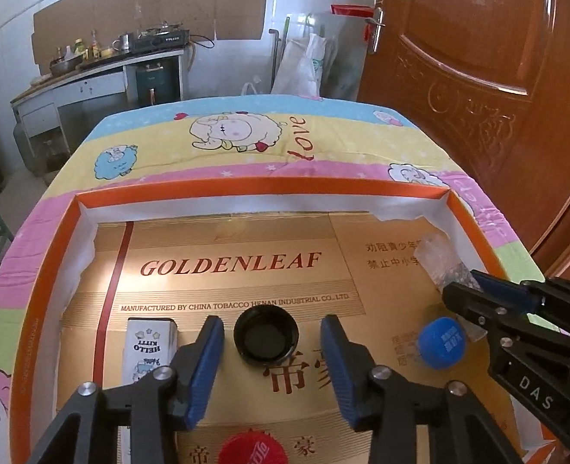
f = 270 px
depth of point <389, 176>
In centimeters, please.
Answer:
It's roughly 26.3 centimeters from the lens.
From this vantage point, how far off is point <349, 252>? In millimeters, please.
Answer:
173 millimeters, roughly.
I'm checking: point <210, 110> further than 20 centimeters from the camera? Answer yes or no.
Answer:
yes
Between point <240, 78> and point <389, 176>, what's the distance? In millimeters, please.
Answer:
roughly 1844 millimeters
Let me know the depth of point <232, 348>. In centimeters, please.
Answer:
I'd say 12.0 centimeters.
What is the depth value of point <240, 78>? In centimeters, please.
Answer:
169.7 centimeters.
